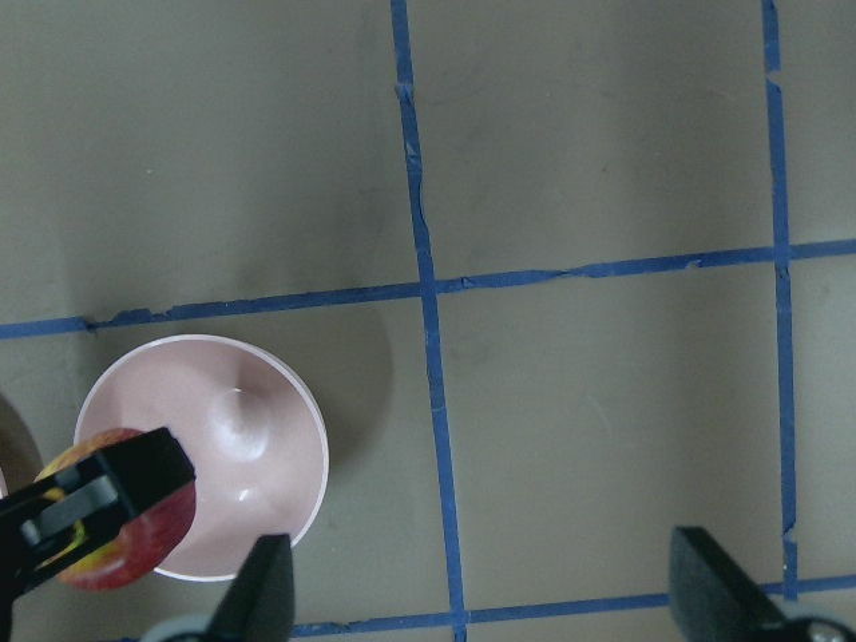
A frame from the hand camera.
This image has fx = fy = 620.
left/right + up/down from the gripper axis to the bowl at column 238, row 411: The alignment correction needed for the bowl at column 238, row 411 in the tool frame is 0.145 metres to the left and 0.029 metres down.
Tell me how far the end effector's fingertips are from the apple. From the fingertips, the distance to the apple comes to 0.165 metres.
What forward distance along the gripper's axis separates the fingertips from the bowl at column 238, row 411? Measured along the approach axis, the fingertips are short of the bowl at column 238, row 411 by 0.266 metres.
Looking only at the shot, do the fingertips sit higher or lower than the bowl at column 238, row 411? In the shot, the fingertips appear lower than the bowl at column 238, row 411.
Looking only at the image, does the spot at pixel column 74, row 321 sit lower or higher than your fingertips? In the image, the spot at pixel column 74, row 321 appears higher than the fingertips.
